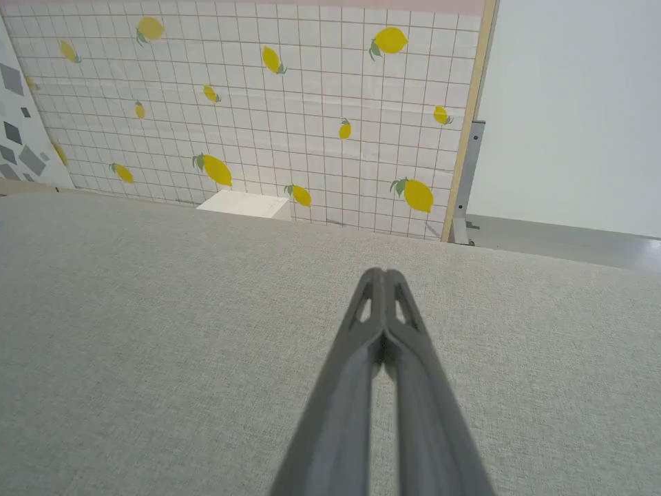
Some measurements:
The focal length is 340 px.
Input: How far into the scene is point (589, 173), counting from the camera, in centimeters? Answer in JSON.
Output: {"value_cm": 93.1}
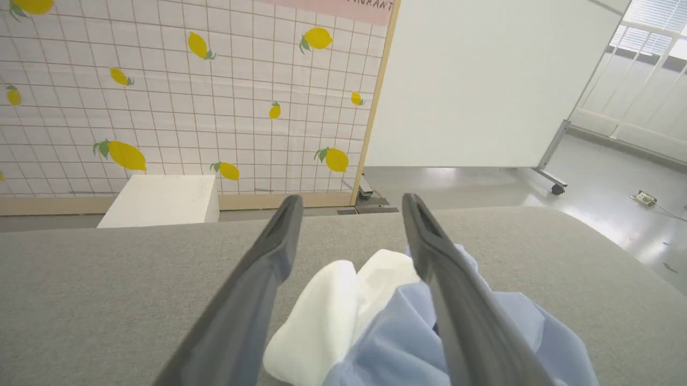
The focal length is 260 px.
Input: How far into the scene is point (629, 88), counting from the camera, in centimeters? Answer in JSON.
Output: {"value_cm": 201.7}
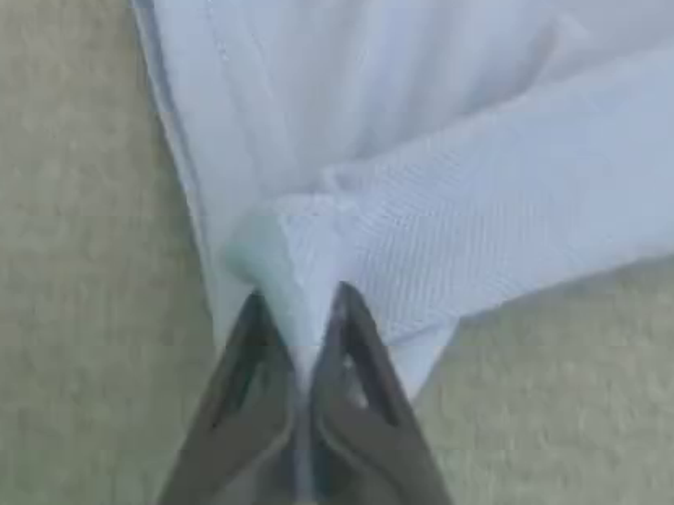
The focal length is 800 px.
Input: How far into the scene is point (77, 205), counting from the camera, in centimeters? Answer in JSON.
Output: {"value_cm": 13.7}
